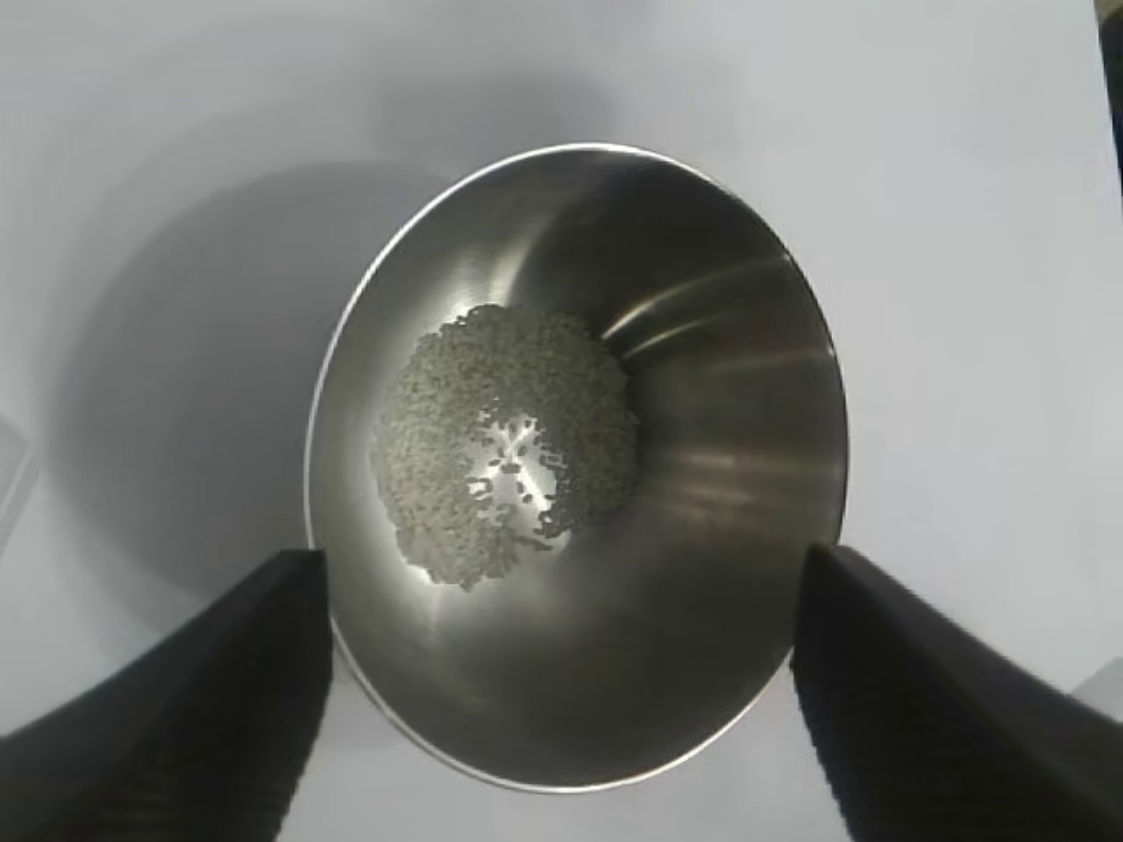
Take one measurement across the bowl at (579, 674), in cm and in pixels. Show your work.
Actual span: about 20.7 cm
Edge pixels: (448, 762), (695, 171)
Span in the image = sqrt((695 - 448)^2 + (762 - 171)^2) = 641 px
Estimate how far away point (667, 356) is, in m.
0.378
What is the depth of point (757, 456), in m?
0.355
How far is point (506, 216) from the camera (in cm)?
33.5
